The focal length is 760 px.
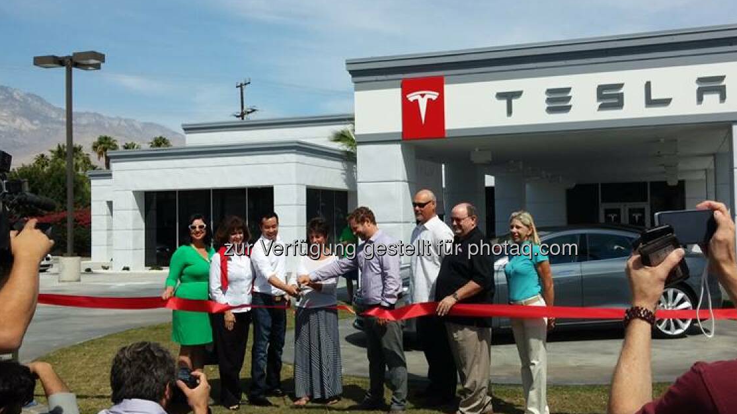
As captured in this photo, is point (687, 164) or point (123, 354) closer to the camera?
point (123, 354)

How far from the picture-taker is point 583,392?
23.9ft

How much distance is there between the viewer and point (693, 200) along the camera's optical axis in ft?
83.9

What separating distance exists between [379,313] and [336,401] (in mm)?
1076

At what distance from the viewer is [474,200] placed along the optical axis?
2050 centimetres

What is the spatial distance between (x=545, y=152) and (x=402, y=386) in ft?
37.2

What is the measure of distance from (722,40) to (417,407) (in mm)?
8041

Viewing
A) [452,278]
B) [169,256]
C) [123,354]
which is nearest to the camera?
[123,354]

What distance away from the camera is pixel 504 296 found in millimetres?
9972

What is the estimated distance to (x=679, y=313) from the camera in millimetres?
6731

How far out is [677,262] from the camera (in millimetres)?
1830

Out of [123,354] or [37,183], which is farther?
[37,183]

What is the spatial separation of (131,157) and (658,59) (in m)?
19.8

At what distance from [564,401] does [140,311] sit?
1039 cm

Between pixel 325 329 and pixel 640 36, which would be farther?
pixel 640 36

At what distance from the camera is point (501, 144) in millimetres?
14800

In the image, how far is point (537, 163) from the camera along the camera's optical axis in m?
20.7

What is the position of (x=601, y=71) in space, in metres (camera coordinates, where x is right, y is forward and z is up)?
(3.84, 12.29, 2.23)

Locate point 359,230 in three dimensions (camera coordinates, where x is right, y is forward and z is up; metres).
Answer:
(-0.08, 7.20, -0.22)

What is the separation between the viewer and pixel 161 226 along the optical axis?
2776 centimetres

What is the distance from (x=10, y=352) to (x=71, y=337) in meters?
10.0

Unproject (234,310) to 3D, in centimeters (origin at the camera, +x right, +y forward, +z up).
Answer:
(-130, 748, -100)

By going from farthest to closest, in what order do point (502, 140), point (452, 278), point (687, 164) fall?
point (687, 164) → point (502, 140) → point (452, 278)
